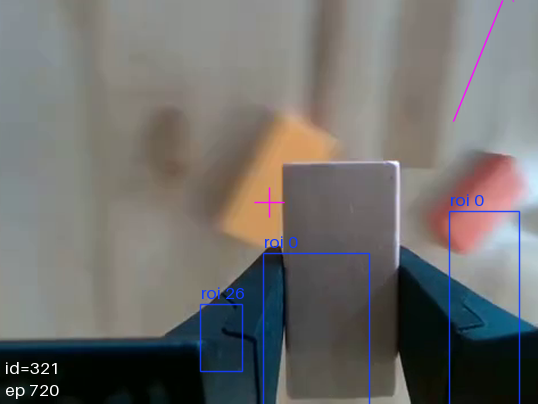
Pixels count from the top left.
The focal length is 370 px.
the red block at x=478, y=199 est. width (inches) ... 1.5
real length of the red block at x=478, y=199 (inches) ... 2.6
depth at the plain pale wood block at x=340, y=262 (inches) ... 3.6
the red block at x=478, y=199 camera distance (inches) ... 8.5
